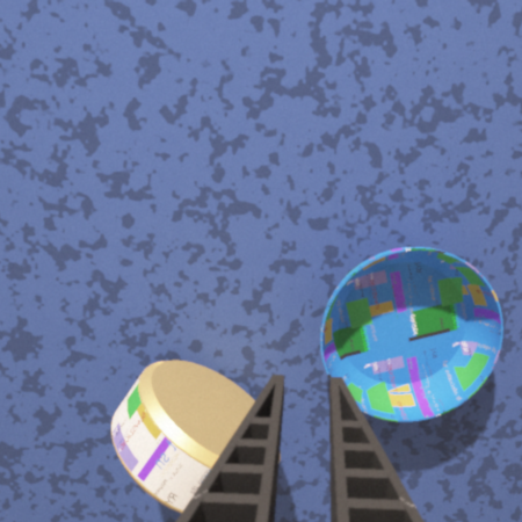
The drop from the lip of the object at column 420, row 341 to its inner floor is 0.022 metres.
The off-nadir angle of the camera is 13 degrees.
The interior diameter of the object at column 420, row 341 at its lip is 0.099 metres.
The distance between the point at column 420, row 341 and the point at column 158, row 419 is 0.155 metres.
